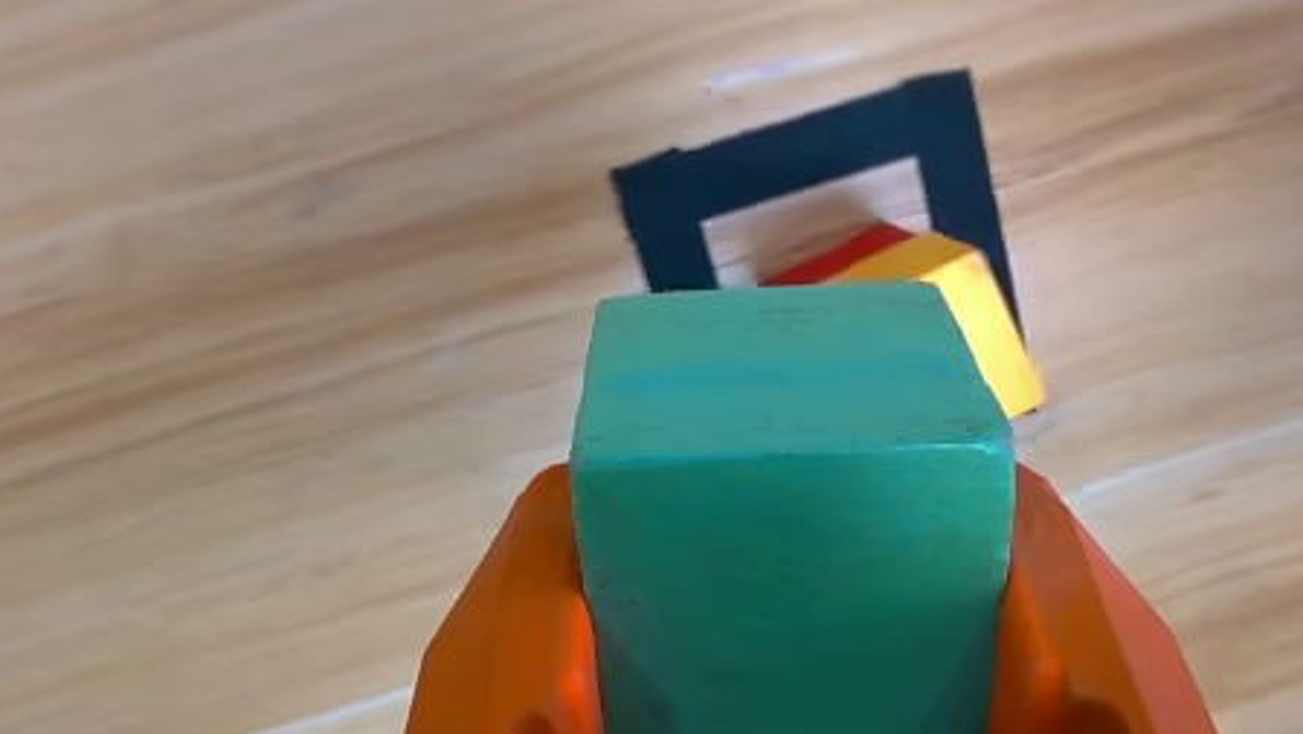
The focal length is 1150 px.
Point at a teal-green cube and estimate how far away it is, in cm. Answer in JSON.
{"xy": [790, 456], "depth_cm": 10.8}
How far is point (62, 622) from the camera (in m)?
0.332
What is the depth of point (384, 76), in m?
0.300
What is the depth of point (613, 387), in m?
0.119
